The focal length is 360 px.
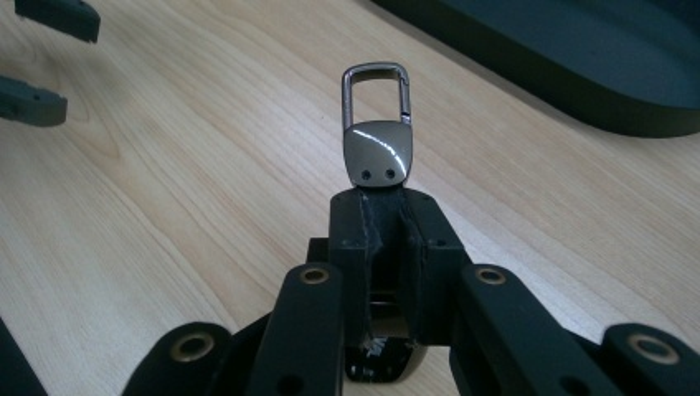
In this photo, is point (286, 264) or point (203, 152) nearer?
point (286, 264)

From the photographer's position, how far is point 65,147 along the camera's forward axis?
22.9cm

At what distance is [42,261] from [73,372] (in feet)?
0.218

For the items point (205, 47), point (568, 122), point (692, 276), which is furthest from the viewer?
point (205, 47)

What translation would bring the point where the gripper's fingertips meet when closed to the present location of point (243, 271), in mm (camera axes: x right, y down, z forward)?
(-66, 33, 81)

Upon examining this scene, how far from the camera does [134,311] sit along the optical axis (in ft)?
0.619

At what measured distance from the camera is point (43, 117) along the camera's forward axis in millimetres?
183

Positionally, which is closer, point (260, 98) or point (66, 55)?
point (260, 98)

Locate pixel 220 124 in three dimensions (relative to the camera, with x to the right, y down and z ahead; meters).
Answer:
(-0.082, -0.047, 0.228)

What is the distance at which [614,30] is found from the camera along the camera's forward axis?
0.233 m

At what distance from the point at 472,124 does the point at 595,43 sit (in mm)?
102

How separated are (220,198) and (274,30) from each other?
12.9 cm

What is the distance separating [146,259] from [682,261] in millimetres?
283

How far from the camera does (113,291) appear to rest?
19.3 centimetres

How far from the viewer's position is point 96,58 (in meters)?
0.255

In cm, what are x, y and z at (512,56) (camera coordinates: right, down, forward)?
(9.7, -8.3, 21.1)

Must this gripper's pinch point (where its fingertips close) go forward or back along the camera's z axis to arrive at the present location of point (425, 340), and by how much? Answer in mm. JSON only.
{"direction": "back", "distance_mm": 36}

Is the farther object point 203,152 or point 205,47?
point 205,47

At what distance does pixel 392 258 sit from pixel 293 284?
30mm

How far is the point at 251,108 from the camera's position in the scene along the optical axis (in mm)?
231

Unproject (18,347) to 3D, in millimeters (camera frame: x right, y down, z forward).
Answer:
(-172, 78, 186)

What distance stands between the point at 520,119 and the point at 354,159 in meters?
0.170

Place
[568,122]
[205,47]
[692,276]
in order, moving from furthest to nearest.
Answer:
[205,47]
[568,122]
[692,276]

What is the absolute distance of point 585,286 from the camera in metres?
0.180

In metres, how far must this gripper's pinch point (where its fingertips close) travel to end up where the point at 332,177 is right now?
0.101

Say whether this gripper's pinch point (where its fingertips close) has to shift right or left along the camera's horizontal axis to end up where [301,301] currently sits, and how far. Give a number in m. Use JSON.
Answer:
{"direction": "left", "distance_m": 0.017}

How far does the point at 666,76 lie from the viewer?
21.8 centimetres
